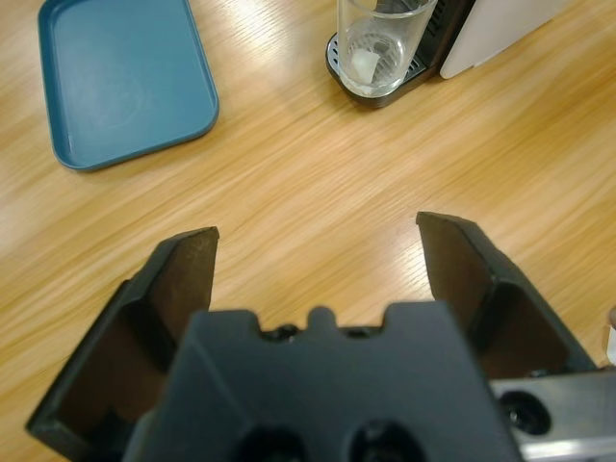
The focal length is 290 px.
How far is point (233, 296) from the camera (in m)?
0.263
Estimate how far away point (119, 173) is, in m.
0.284
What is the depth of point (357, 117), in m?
0.290
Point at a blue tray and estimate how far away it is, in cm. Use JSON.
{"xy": [131, 91], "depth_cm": 29.7}
